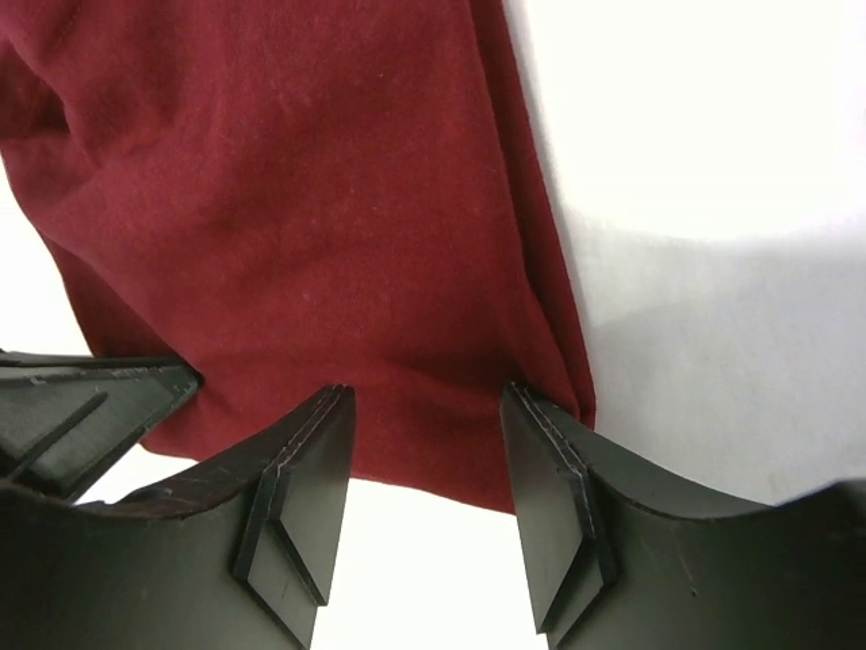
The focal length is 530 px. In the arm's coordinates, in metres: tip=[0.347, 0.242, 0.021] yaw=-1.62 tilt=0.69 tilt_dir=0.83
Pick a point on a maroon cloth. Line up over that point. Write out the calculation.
Maroon cloth: at (284, 195)
Where the gripper would land: (436, 376)
Error right in the image ≈ -0.053 m
Error up in the image ≈ 0.046 m
Image right, in the arm's axes = (cos(yaw), sin(yaw)) = (cos(-1.62), sin(-1.62)) = (-0.049, -0.999)
Image up, in the arm's axes = (-sin(yaw), cos(yaw)) = (0.999, -0.049)
Move = error right · image right + error up · image up = -0.053 · (-0.049, -0.999) + 0.046 · (0.999, -0.049) = (0.049, 0.051) m
Goal = tip + move = (0.347, 0.242) + (0.049, 0.051) = (0.396, 0.293) m
Length of the move = √(0.049² + 0.051²) = 0.071 m
Lined up before moving (within 0.02 m)? 0.071 ≥ 0.02, so no
